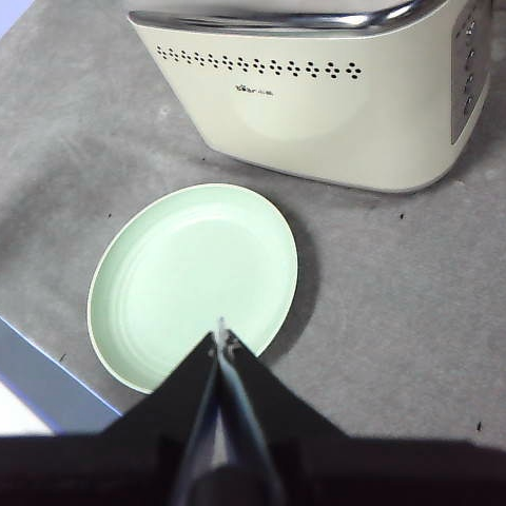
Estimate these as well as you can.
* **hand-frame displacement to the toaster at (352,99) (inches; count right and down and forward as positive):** (3.3, -2.1, 8.0)
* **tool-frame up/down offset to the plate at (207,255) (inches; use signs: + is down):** 3.4
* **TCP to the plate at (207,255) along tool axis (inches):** 11.3
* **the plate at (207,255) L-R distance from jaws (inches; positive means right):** -0.5
